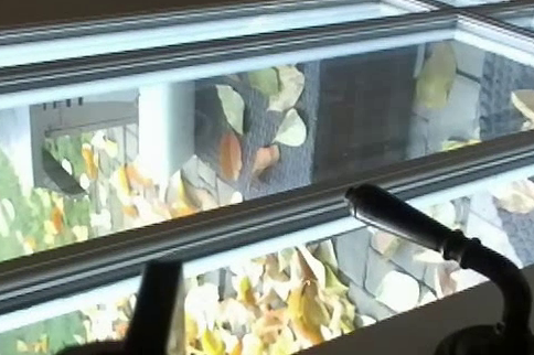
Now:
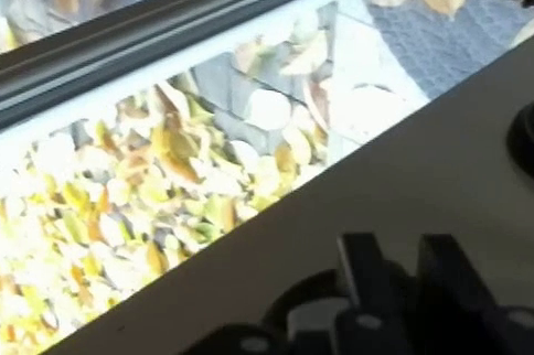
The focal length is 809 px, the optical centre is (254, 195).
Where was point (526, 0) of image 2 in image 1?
[450, 251]
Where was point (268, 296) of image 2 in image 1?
out of view
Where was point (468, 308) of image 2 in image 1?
on the gripper
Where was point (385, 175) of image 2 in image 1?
out of view
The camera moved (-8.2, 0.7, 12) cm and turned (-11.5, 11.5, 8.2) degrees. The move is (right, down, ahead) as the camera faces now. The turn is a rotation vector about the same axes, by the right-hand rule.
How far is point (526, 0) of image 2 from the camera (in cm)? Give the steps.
Same point in image 1: (450, 251)
Lens distortion: small
With the camera's turn undone = (450, 251) rotated by (11.5, -11.5, -8.2) degrees = (279, 72)
Disparity in x = 279 - 526 = -247 px
Pixels from centre = 279 - 254 = 25 px
Depth = (focal length * move right - pixels from centre * move ahead) / disparity = (809 * (-8.2) - 25 * 12) / (-247) = (-6633.8 - 300) / (-247) = -6933.8 / (-247) = 28.1 cm
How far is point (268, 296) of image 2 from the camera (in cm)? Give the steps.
Same point in image 1: out of view, so can't triangulate
Depth by eye: about 25.1 cm
